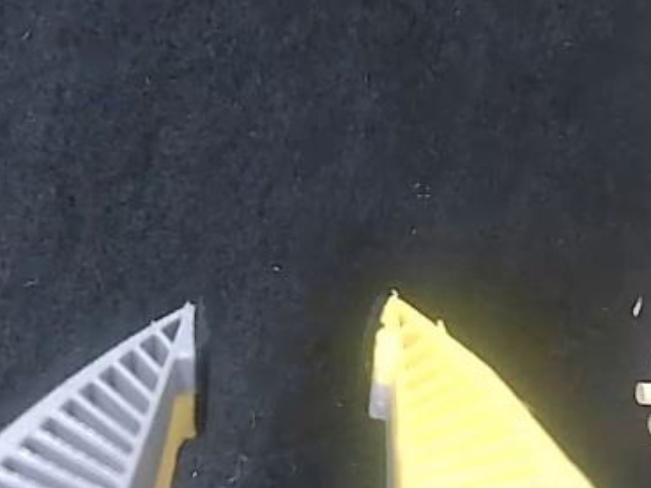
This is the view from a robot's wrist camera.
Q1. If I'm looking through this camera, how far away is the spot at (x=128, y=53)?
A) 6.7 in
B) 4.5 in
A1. A

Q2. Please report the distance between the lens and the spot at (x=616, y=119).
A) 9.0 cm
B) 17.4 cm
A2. B

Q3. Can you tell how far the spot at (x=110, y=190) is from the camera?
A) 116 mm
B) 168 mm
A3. B

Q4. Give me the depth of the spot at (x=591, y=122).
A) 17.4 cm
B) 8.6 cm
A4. A

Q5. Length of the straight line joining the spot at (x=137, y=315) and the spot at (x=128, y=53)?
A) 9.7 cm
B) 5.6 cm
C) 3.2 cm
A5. B

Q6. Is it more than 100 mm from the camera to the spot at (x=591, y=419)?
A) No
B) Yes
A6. B

